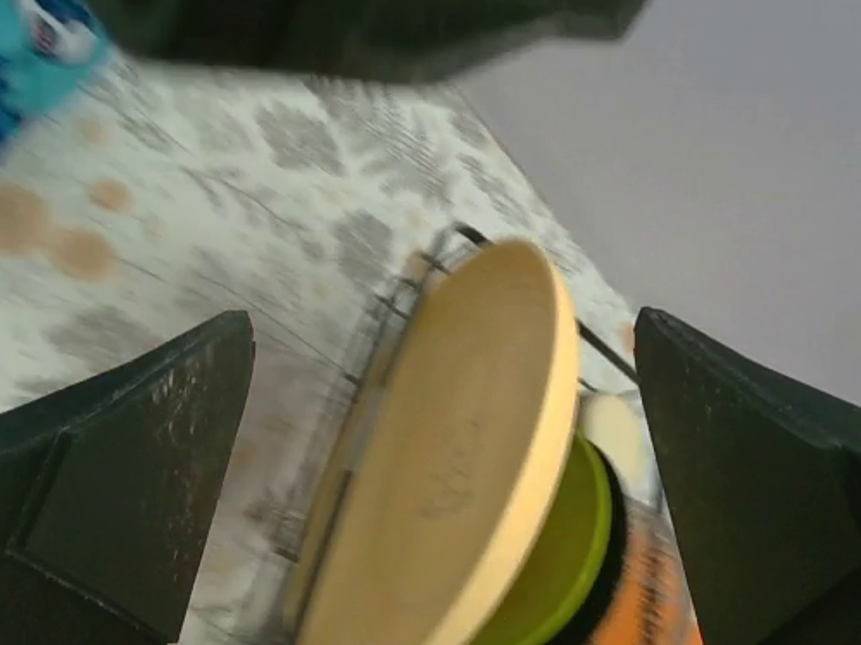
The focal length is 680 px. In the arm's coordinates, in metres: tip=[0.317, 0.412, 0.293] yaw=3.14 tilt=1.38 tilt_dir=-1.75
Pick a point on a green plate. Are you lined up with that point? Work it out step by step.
Green plate: pixel (561, 568)
Spot straight below the gripper: (66, 450)
Offset right in the picture ≈ 0.231 m
Offset up in the picture ≈ -0.052 m
Picture right, in the arm's axes = (cos(yaw), sin(yaw)) = (cos(3.14), sin(3.14)) = (-1.000, 0.002)
Picture up, in the arm's axes = (-sin(yaw), cos(yaw)) = (-0.002, -1.000)
Move = offset right * picture right + offset up * picture up = 0.231 * (-1.000, 0.002) + (-0.052) * (-0.002, -1.000) = (-0.231, 0.052) m
Target = tip + move = (0.317, 0.412) + (-0.231, 0.052) = (0.086, 0.464) m
Distance to move = sqrt((-0.231)^2 + 0.052^2) = 0.237 m
Lined up (within 0.02 m)? 0.237 >= 0.02, so no
